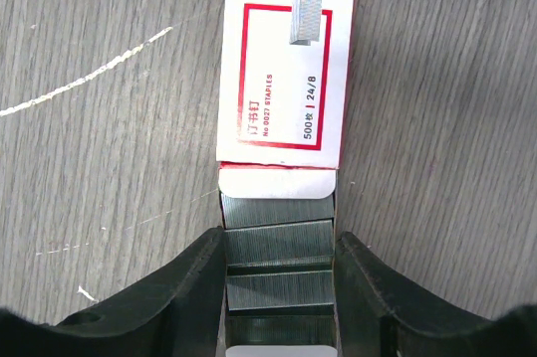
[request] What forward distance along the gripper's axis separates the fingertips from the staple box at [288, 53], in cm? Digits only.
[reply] 3.3
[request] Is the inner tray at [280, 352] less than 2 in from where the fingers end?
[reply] Yes
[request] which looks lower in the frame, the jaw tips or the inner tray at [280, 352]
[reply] The inner tray at [280, 352]
